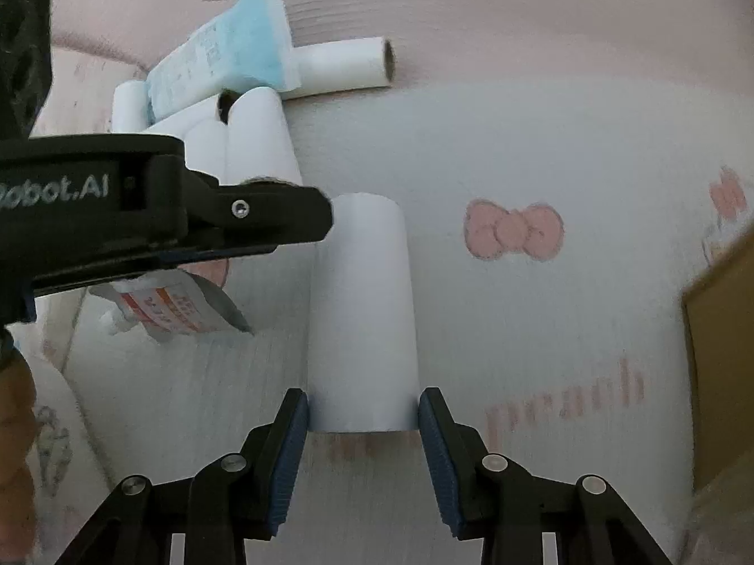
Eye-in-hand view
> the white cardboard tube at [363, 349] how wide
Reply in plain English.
The width of the white cardboard tube at [363, 349] is 0.038 m.
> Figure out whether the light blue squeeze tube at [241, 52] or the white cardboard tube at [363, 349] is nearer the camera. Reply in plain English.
The nearer to the camera, of the white cardboard tube at [363, 349] and the light blue squeeze tube at [241, 52], is the white cardboard tube.
